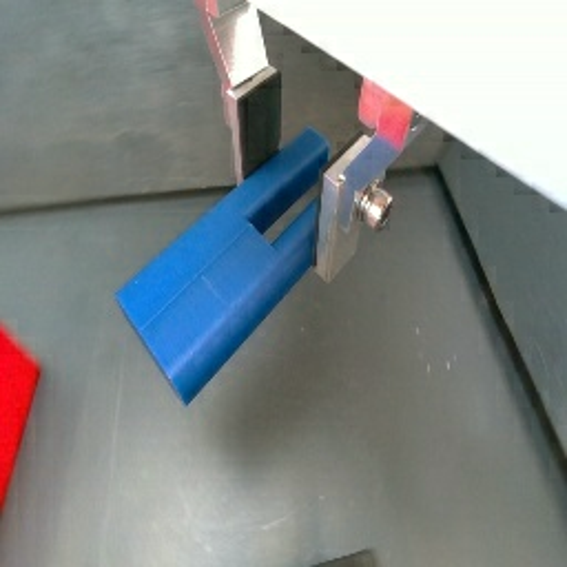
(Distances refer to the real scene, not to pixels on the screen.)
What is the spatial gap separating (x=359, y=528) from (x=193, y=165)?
0.22 meters

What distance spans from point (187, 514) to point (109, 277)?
0.457 feet

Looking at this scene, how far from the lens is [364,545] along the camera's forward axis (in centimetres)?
17.6

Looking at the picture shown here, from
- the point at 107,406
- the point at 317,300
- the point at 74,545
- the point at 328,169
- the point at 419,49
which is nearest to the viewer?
the point at 419,49

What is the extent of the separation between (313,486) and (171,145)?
212mm

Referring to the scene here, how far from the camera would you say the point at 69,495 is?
7.37 inches

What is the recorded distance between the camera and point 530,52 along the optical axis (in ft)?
0.17

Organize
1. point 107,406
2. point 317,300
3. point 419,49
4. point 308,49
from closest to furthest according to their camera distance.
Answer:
point 419,49, point 107,406, point 317,300, point 308,49

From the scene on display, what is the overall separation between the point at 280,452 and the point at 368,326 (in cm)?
8.6

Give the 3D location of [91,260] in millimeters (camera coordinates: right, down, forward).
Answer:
(-139, -13, 258)

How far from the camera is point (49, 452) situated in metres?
0.20

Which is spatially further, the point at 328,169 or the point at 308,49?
the point at 308,49

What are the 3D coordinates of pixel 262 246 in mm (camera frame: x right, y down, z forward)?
(-5, -10, 127)

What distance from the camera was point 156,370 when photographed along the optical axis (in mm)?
219

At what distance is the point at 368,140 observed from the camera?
106 millimetres

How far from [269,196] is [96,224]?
0.20 meters

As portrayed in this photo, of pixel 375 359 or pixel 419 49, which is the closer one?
pixel 419 49

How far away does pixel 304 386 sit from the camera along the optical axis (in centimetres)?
21.4

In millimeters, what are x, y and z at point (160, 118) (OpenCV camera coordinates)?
(-91, -96, 268)

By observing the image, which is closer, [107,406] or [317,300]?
[107,406]

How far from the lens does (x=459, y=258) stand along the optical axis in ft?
0.84

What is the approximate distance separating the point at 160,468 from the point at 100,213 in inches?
6.57

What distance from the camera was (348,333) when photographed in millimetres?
230
